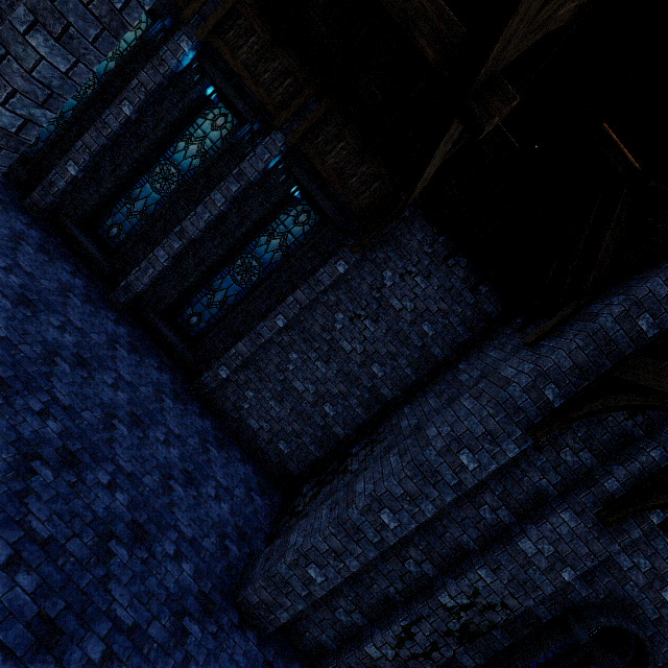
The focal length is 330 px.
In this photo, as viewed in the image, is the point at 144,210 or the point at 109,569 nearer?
the point at 109,569

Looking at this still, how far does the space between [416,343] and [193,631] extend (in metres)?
6.46

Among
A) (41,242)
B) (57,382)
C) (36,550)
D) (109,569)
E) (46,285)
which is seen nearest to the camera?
(36,550)

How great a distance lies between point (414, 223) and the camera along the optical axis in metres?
7.63

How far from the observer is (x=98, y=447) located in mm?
5418

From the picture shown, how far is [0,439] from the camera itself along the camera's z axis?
4.39 m

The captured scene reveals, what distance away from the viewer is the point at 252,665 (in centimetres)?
498

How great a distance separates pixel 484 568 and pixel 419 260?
232 inches

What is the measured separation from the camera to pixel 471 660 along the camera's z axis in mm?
5551

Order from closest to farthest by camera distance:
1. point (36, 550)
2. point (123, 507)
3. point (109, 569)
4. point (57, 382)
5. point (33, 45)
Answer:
point (33, 45)
point (36, 550)
point (109, 569)
point (123, 507)
point (57, 382)

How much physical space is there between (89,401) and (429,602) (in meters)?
6.55

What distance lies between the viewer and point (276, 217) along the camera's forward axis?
826cm

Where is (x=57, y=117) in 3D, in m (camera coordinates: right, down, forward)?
(-6.88, -5.40, 8.33)

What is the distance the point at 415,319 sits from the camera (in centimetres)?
789

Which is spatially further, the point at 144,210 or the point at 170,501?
the point at 144,210

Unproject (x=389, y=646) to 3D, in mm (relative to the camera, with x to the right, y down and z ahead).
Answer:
(887, 4965, 5305)

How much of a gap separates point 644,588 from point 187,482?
307 inches

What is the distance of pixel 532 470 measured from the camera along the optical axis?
5.09 meters

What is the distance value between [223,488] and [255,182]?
22.8 feet

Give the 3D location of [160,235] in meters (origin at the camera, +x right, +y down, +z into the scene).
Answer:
(-4.30, -2.44, 8.27)

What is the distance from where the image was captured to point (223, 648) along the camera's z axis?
4828mm

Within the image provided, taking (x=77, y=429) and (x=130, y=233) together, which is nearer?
(x=77, y=429)

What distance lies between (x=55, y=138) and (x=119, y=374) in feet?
20.1
